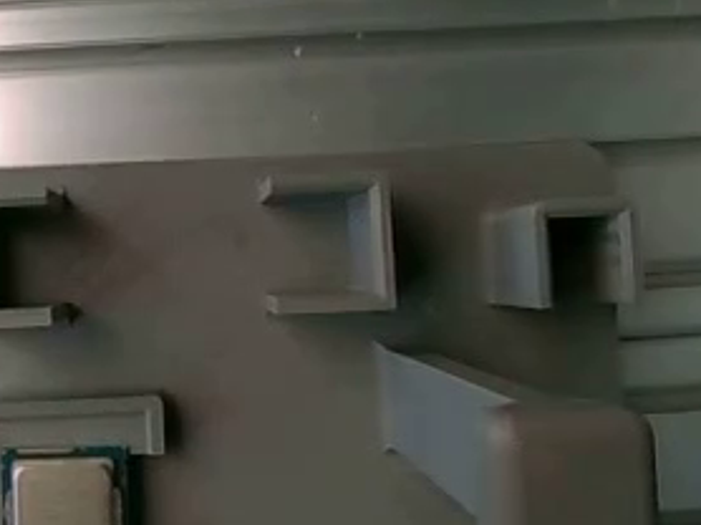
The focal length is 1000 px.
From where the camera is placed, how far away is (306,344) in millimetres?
313

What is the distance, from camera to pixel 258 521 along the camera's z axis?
12.27 inches

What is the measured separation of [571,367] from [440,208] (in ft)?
0.212

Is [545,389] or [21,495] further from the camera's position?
[545,389]

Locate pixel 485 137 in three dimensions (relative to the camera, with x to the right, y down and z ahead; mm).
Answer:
(42, -40, 329)

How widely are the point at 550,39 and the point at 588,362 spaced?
10.4 centimetres

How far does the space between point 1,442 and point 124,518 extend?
0.043m

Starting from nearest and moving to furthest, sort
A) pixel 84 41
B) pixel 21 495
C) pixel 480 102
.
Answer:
pixel 21 495 < pixel 84 41 < pixel 480 102

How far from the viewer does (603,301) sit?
0.989ft

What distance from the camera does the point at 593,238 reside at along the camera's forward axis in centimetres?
30.3

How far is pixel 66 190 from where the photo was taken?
301 millimetres

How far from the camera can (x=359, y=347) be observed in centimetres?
31.6

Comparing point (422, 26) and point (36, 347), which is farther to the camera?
point (422, 26)

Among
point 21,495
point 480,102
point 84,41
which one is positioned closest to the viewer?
point 21,495

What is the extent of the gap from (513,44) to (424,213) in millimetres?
63

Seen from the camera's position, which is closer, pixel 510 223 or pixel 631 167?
pixel 510 223

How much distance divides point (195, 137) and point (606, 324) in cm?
14.3

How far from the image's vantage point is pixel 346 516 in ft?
1.036

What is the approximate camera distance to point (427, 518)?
12.60 inches

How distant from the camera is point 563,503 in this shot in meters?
0.180

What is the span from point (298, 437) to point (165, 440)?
4.1 cm

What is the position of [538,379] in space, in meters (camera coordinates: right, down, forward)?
(0.058, 0.036, 0.326)

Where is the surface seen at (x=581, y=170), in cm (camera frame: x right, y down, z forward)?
(7.2, -3.0, 32.9)
